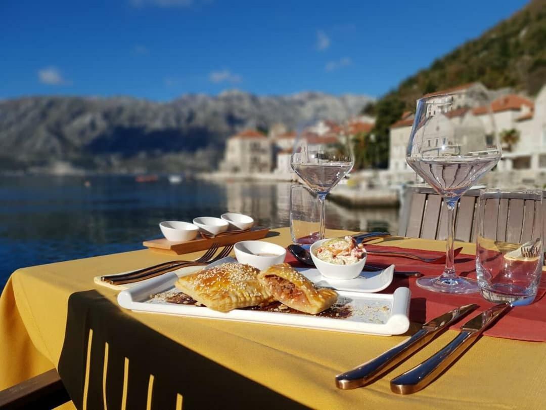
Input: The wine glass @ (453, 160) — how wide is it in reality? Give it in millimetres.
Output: 108 mm
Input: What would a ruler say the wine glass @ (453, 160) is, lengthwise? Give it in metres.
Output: 0.240 m
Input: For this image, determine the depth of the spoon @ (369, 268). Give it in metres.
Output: 0.820 m
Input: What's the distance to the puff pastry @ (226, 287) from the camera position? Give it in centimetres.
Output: 64.3 cm
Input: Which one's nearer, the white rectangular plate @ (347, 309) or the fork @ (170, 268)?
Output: the white rectangular plate
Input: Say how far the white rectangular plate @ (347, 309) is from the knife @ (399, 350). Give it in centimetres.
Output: 10.9 cm
